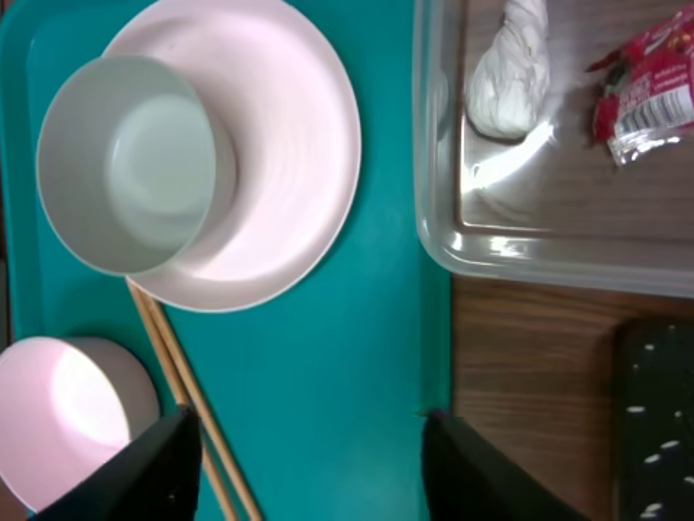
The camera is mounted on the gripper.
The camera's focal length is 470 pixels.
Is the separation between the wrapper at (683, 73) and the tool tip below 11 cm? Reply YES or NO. NO.
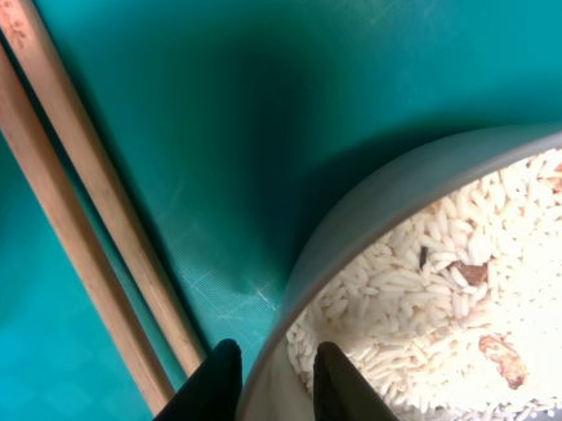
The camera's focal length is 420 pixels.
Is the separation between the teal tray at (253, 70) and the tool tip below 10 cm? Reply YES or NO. YES.
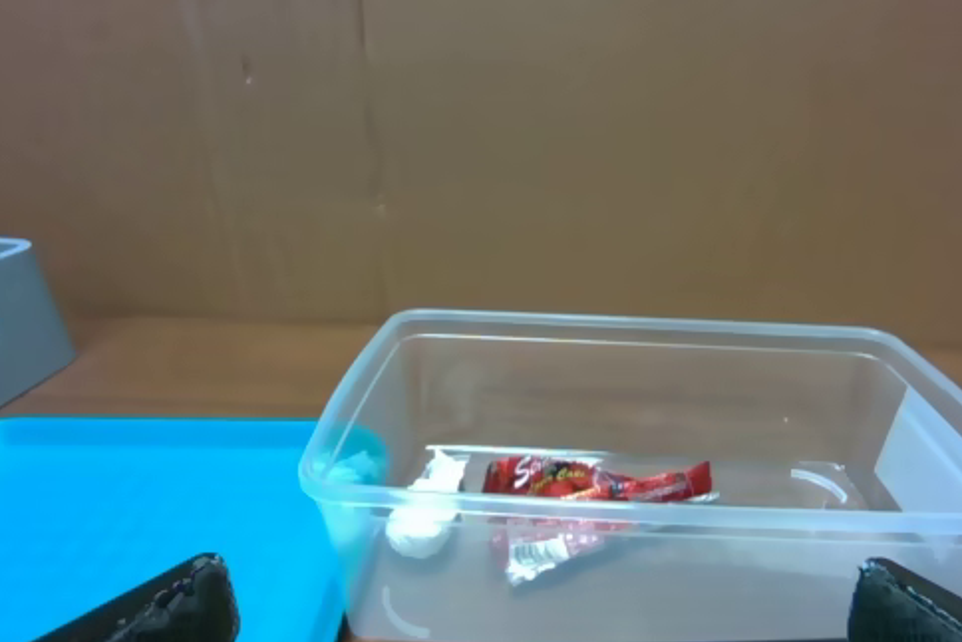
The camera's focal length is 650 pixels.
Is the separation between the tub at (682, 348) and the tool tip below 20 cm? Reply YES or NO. NO.
